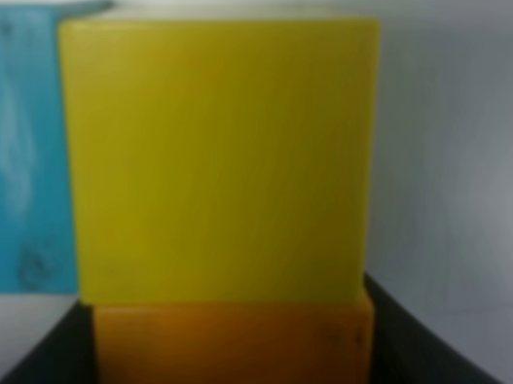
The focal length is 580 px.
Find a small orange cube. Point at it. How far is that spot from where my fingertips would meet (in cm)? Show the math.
Where the fingertips would meet: pixel (222, 304), depth ≈ 12.0 cm
Small orange cube: pixel (232, 344), depth ≈ 8.6 cm
Ahead = object depth - fingertip depth = 8.6 - 12.0 = -3.4 cm
Right of the fingertips ≈ 0.0 cm
Down from the fingertips ≈ -0.3 cm
Distance = √(ahead² + right² + down²) = √((-3.4)² + 0.0² + (-0.3)²) = 3.4 cm
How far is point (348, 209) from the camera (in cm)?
7.9
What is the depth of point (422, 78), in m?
0.114
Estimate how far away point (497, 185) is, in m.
0.120
